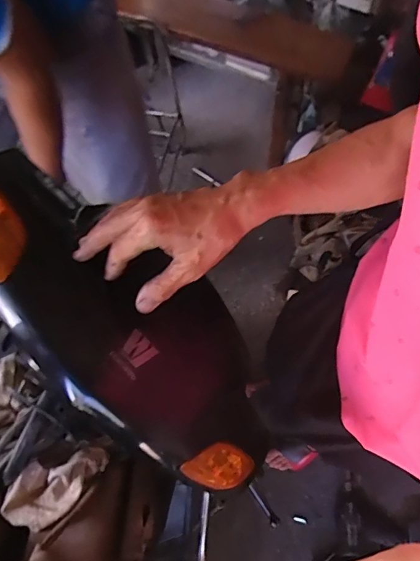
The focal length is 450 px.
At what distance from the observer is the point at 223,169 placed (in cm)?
173.8

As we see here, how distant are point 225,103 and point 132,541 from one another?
1.520 meters

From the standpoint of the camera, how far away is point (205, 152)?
1.672 m

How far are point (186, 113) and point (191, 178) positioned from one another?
204mm

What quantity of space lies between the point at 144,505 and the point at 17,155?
0.432 metres

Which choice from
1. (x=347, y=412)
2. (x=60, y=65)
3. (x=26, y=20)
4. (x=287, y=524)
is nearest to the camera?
(x=347, y=412)

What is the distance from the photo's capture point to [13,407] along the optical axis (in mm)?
547

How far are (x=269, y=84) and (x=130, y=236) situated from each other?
58.98 inches

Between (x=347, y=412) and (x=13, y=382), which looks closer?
(x=347, y=412)

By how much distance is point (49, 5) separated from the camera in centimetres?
71.7

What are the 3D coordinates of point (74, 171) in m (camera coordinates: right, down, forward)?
(-0.250, -0.189, 0.913)

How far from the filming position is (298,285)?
1.400 m

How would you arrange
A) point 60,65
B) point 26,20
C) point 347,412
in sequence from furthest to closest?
point 60,65 → point 26,20 → point 347,412

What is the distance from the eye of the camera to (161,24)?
4.477 feet

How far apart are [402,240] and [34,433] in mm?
426

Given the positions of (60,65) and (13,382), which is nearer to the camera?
(13,382)

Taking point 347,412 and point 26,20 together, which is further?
point 26,20

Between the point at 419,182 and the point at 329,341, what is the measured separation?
27.5 centimetres

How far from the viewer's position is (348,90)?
4.410 ft

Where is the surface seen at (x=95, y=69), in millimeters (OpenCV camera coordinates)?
(-200, -357, 898)

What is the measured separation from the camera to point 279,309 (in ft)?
4.492

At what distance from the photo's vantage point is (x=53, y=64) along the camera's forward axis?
798 millimetres

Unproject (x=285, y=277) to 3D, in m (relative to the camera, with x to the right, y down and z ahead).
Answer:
(0.242, 0.010, 1.419)
